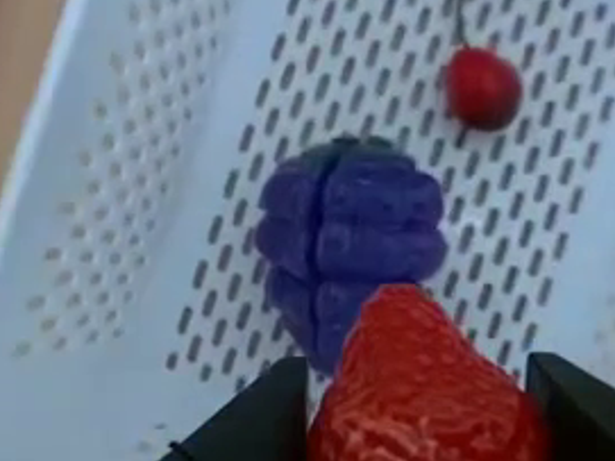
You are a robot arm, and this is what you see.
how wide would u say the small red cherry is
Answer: 2.1 centimeters
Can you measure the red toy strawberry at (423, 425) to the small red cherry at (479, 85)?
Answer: 14.1 centimeters
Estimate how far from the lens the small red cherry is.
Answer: 21.0 centimeters
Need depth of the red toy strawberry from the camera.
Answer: 9.1 centimeters
